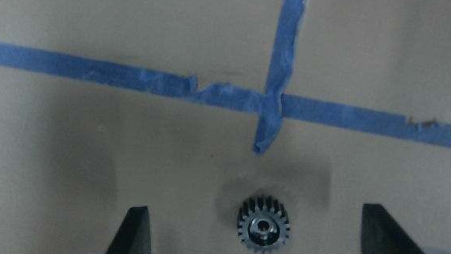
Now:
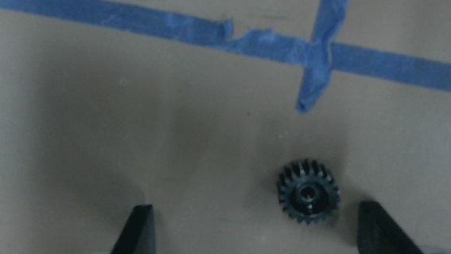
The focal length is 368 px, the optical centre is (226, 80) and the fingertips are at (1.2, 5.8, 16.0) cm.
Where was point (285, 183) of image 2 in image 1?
[242, 217]
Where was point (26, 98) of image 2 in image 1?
[16, 142]
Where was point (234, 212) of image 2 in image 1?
[200, 243]
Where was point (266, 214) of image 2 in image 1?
[227, 245]
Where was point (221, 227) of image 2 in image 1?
out of view
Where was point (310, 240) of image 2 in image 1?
out of view
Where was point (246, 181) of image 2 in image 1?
[211, 215]
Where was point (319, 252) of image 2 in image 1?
out of view
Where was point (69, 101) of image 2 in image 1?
[54, 144]
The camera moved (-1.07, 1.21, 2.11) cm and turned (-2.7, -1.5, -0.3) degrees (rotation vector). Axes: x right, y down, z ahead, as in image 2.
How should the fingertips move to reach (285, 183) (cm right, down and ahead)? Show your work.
Match in image 1: (242, 217)
Lens distortion: small
Corrected for the turn = (242, 217) rotated by (2.7, 1.5, 0.3) degrees = (251, 198)
Shift in x = 251 - 285 = -34 px
Pixels from centre = 251 - 226 = 25 px
Depth = (focal length * move right - pixels from centre * move ahead) / shift = (368 * (-1.07) - 25 * 2.11) / (-34) = (-393.76 - 52.75) / (-34) = -446.51 / (-34) = 13.1 cm
Right of the camera = (x - centre x) * depth / focal length = (285 - 226) * 13.1 / 368 = 2.1 cm
Down from the camera = (y - centre y) * depth / focal length = (183 - 80) * 13.1 / 368 = 3.7 cm
Offset = (right, down, depth) - fingertips = (2.1, 3.7, 13.1) - (1.2, 5.8, 16.0) = (0.9, -2.1, -2.9) cm
Between the fingers? no
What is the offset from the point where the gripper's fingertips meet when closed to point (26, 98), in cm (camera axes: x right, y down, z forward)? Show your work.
Match in image 1: (16, 142)
Lens distortion: small
Corrected for the turn = (16, 142) rotated by (2.7, 1.5, 0.3) degrees = (30, 122)
Shift in y = 122 - 98 = 24 px
Pixels from centre = 122 - 80 = 42 px
Depth = (focal length * move down - pixels from centre * move ahead) / shift = (368 * 1.21 - 42 * 2.11) / 24 = (445.28 - 88.62) / 24 = 356.66 / 24 = 14.9 cm
Right of the camera = (x - centre x) * depth / focal length = (26 - 226) * 14.9 / 368 = -8.1 cm
Down from the camera = (y - centre y) * depth / focal length = (98 - 80) * 14.9 / 368 = 0.7 cm
Offset = (right, down, depth) - fingertips = (-8.1, 0.7, 14.9) - (1.2, 5.8, 16.0) = (-9.3, -5.1, -1.1) cm
Between the fingers? no
